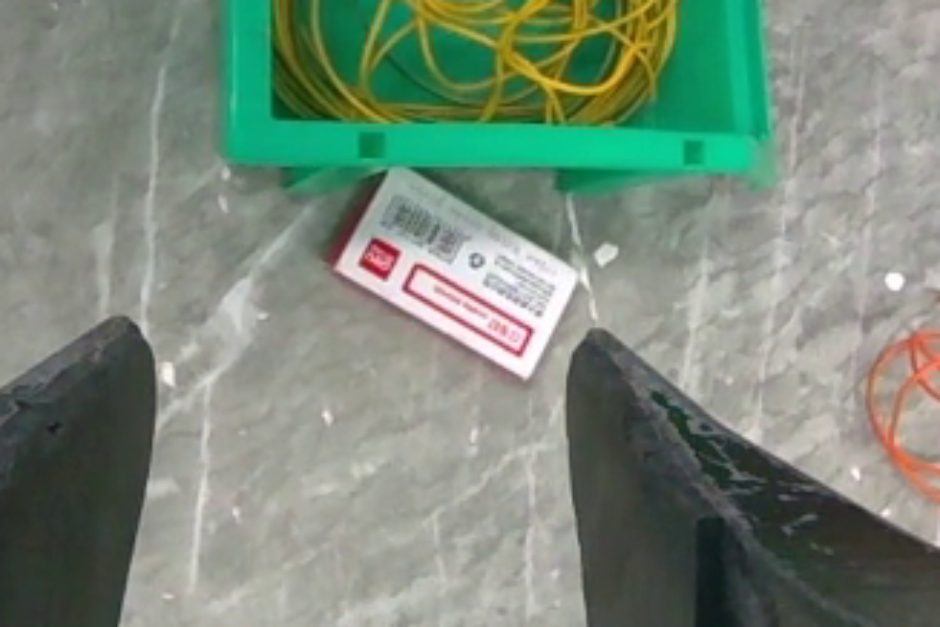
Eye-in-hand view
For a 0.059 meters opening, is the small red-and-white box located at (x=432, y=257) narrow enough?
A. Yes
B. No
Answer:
A
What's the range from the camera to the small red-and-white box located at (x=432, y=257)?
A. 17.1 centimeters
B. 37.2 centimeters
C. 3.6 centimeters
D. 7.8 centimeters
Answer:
B
